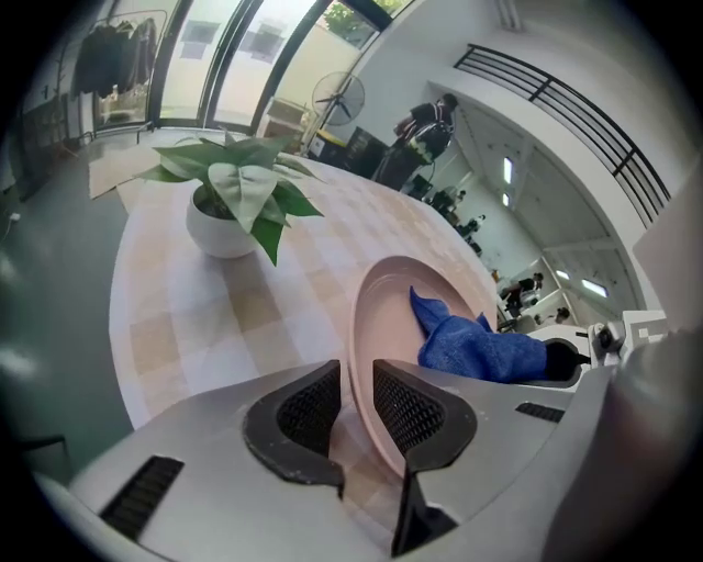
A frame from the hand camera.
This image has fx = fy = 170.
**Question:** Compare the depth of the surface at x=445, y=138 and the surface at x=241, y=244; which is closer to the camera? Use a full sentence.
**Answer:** When the surface at x=445, y=138 and the surface at x=241, y=244 are compared by distance to the camera, the closer is the surface at x=241, y=244.

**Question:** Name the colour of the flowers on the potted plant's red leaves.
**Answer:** The leaves are green, with no flowers visible.

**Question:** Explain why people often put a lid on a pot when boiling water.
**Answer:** A lid traps heat and steam, so the water boils sooner and less energy is used.

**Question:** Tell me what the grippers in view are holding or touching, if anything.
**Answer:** The near gripper's jaws are on either side of the pink dish's rim, and another gripper at the right is holding a blue cloth.

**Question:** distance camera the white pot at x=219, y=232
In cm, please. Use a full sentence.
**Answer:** The white pot at x=219, y=232 is at a depth of 8.4 cm.

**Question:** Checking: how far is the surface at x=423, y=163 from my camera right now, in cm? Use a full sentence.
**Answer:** The camera sees the surface at x=423, y=163 at a depth of 149.8 cm.

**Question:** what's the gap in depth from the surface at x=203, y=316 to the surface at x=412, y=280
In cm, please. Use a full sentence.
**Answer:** Relative to the surface at x=203, y=316, the surface at x=412, y=280 is further back by 11.4 cm.

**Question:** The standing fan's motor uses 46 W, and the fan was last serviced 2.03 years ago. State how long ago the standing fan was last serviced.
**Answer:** The standing fan was last serviced 2.03 years ago.

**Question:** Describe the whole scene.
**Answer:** A fisheye view shows a table with a checked cover, holding a potted plant and a pink dish with a blue cloth at it. Robot grippers reach in from the bottom and right. Behind the table is a bright, high-ceilinged room with glass doors, a fan, a clothes rack, a railed upper level and several people.

